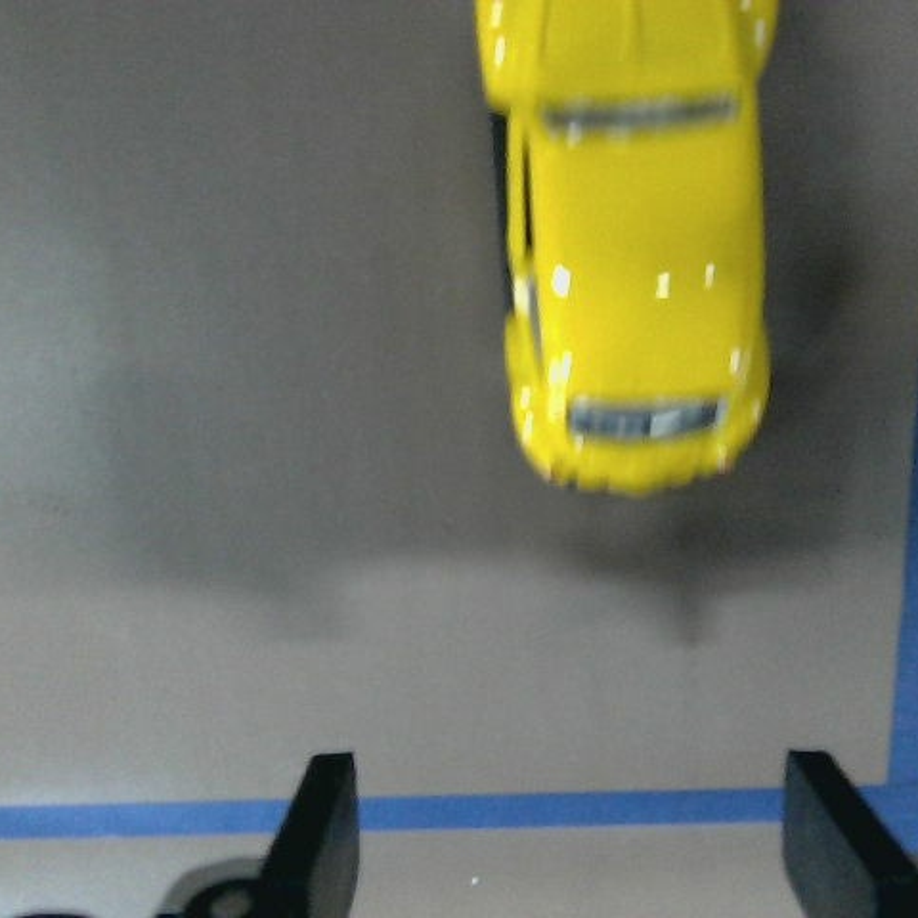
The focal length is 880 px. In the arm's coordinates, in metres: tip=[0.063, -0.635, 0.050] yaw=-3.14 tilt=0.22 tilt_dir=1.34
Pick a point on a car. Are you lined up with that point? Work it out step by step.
Car: at (624, 100)
Going straight down, the gripper lands at: (571, 638)
Gap right in the picture: about 0.005 m
Gap up in the picture: about 0.116 m
Picture right, in the arm's axes = (cos(yaw), sin(yaw)) = (cos(-3.14), sin(-3.14)) = (-1.000, -0.002)
Picture up, in the arm's axes = (-sin(yaw), cos(yaw)) = (0.002, -1.000)
Move = gap right * picture right + gap up * picture up = 0.005 * (-1.000, -0.002) + 0.116 * (0.002, -1.000) = (-0.005, -0.116) m
Goal = tip + move = (0.063, -0.635) + (-0.005, -0.116) = (0.058, -0.751) m
Length of the move = sqrt((-0.005)^2 + (-0.116)^2) = 0.116 m
Lined up (within 0.02 m)? 0.116 >= 0.02, so no
